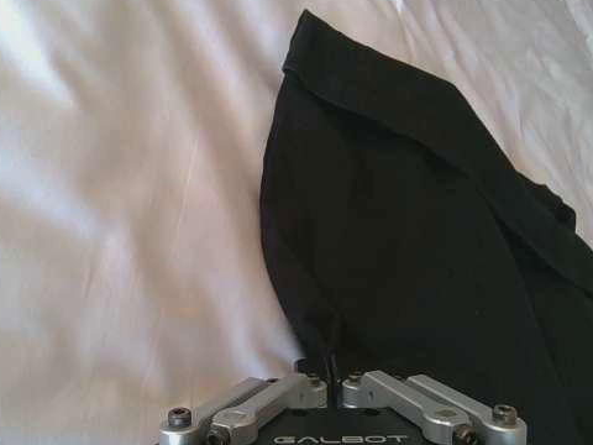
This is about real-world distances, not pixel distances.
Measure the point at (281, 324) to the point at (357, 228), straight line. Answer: approximately 8.9 centimeters
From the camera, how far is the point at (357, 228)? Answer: approximately 28.5 centimeters
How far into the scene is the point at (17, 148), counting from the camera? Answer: approximately 17.4 centimeters
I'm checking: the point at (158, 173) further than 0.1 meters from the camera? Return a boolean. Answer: true
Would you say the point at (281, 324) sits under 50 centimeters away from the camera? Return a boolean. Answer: true
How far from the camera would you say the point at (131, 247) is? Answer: approximately 18.4 centimeters
